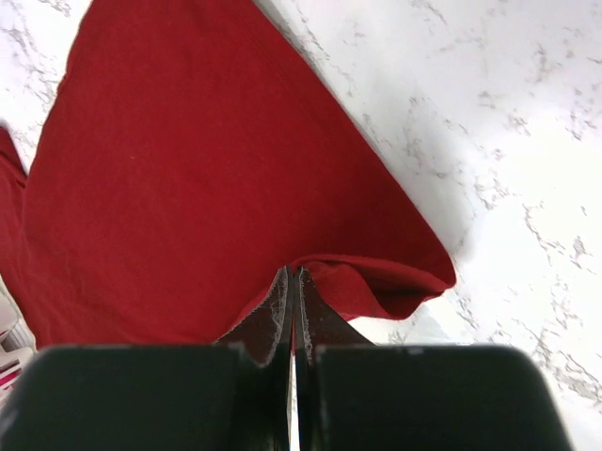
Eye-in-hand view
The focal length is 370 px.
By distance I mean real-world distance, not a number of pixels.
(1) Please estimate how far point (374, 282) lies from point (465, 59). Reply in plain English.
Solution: About 146 mm.
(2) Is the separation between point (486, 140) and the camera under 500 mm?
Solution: yes
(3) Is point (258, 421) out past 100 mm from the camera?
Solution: no
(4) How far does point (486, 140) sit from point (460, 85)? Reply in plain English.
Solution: I get 36 mm.
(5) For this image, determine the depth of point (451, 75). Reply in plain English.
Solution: Looks like 211 mm.
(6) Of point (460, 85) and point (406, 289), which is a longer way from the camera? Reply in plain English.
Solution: Point (406, 289) is farther.
